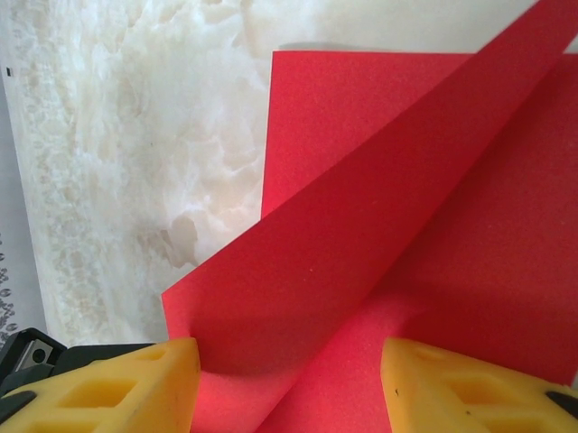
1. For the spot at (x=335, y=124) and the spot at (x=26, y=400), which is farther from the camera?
The spot at (x=335, y=124).
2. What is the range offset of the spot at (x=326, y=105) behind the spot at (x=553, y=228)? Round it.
Approximately 3 cm.
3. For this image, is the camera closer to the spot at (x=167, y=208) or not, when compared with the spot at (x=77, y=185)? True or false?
True.
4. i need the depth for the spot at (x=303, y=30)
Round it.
Approximately 10 cm.
